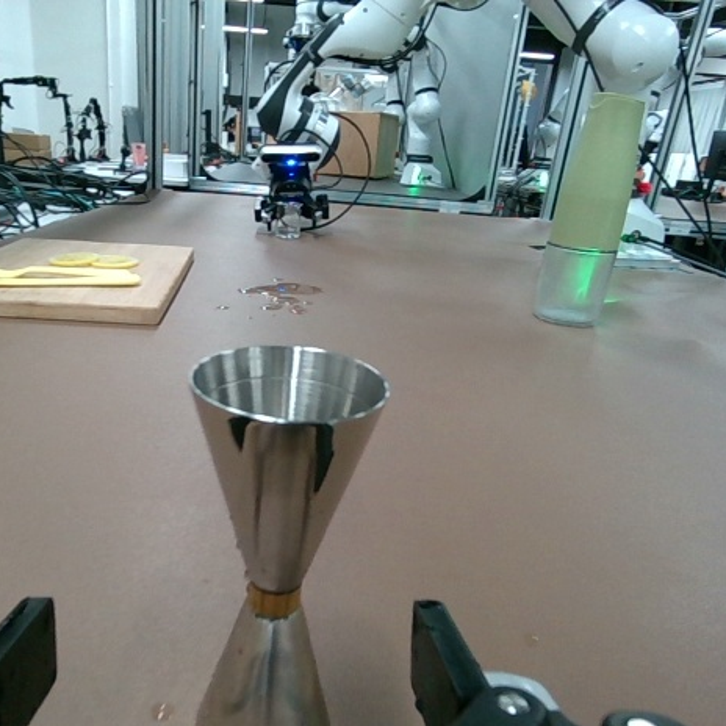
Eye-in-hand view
Q1. Tell me the end-effector-frame translation to the jigger. No need to be exact.
A1. Right 0.01 metres, then up 0.06 metres, then back 0.04 metres

